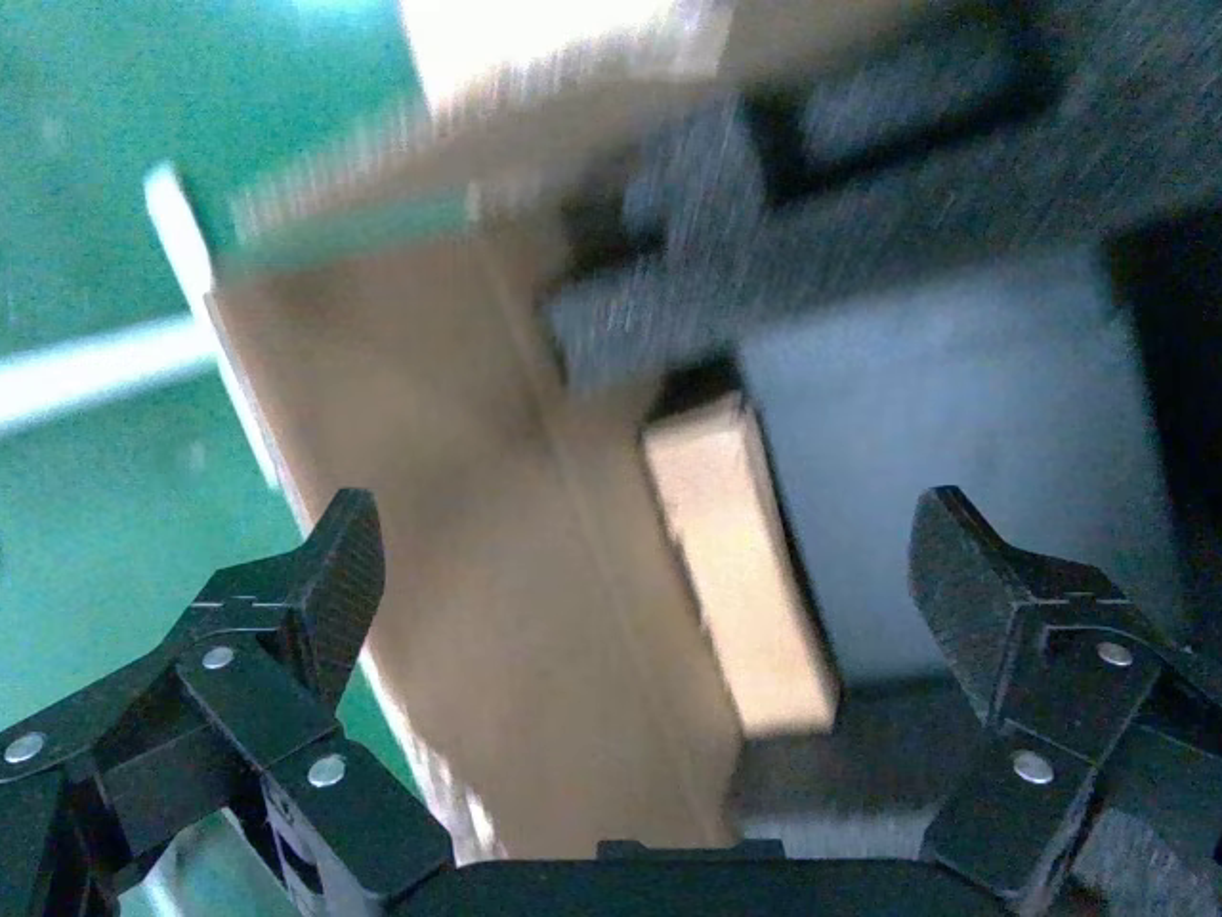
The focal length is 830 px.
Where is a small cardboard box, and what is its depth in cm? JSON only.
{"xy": [741, 574], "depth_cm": 42.6}
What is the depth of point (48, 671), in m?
1.965
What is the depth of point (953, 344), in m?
0.377
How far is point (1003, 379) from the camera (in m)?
0.375
